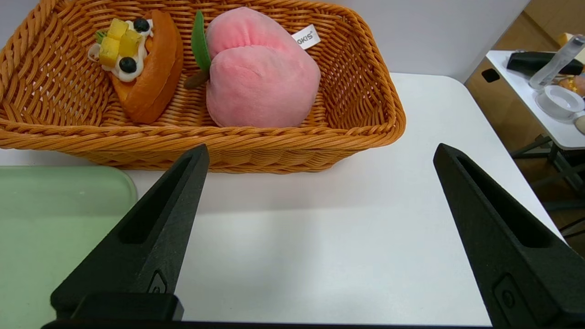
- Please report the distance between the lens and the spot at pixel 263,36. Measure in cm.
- About 24.3 cm.
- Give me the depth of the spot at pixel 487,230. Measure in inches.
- The depth is 3.5 in.
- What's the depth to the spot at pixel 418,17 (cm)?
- 35.8 cm from the camera.
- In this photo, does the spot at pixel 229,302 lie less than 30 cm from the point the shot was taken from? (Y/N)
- Y
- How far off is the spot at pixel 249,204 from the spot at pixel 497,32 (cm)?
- Straight line: 39.7 cm.
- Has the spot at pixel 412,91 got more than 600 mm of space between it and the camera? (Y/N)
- N
